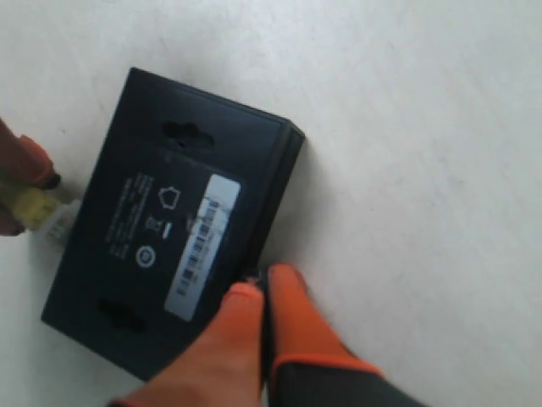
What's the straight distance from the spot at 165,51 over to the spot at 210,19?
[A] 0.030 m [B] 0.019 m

[B]

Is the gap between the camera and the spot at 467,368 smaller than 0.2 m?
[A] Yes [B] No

[A]

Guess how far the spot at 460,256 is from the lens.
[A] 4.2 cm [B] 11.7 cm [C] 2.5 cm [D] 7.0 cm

[B]

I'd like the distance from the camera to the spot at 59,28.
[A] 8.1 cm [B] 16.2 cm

[B]

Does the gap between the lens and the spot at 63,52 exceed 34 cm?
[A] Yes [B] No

[B]

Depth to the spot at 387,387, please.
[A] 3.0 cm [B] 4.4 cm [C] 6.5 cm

[C]

